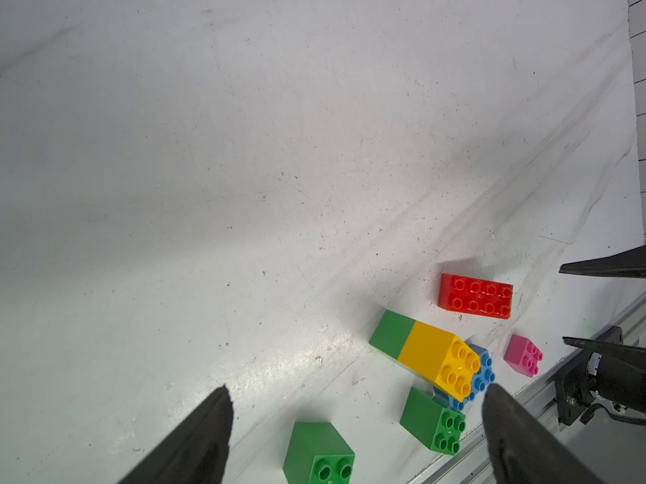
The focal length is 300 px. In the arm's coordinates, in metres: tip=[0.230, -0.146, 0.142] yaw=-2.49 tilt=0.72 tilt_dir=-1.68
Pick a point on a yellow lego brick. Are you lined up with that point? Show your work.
Yellow lego brick: pixel (437, 356)
Going straight down, the gripper lands at: (250, 314)
Offset right in the image ≈ 0.102 m
Offset up in the image ≈ -0.023 m
Image right, in the arm's axes = (cos(yaw), sin(yaw)) = (cos(-2.49), sin(-2.49)) = (-0.795, -0.606)
Image up, in the arm's axes = (-sin(yaw), cos(yaw)) = (0.606, -0.795)
Move = offset right * image right + offset up * image up = 0.102 * (-0.795, -0.606) + (-0.023) * (0.606, -0.795) = (-0.095, -0.044) m
New position = tip + move = (0.230, -0.146) + (-0.095, -0.044) = (0.135, -0.190) m
Distance to move = sqrt((-0.095)^2 + (-0.044)^2) = 0.105 m
Lined up (within 0.02 m)? 0.105 >= 0.02, so no
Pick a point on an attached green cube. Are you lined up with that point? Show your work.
Attached green cube: pixel (320, 456)
Going straight down, the gripper lands at: (250, 314)
Offset right in the image ≈ 0.035 m
Offset up in the image ≈ -0.081 m
Image right, in the arm's axes = (cos(yaw), sin(yaw)) = (cos(-2.49), sin(-2.49)) = (-0.795, -0.606)
Image up, in the arm's axes = (-sin(yaw), cos(yaw)) = (0.606, -0.795)
Move = offset right * image right + offset up * image up = 0.035 * (-0.795, -0.606) + (-0.081) * (0.606, -0.795) = (-0.077, 0.043) m
New position = tip + move = (0.230, -0.146) + (-0.077, 0.043) = (0.153, -0.103) m
Distance to move = sqrt((-0.077)^2 + 0.043^2) = 0.088 m
Lined up (within 0.02 m)? 0.088 >= 0.02, so no
